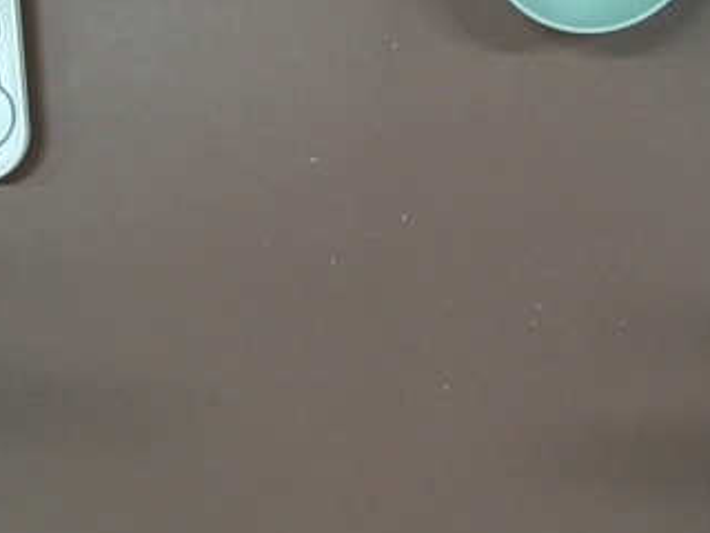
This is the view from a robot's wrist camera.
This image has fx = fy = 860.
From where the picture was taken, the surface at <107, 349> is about 57 cm away.
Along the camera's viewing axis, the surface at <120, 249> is 56 cm out.
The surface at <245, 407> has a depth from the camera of 57 cm.
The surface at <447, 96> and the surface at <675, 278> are 18 cm apart.
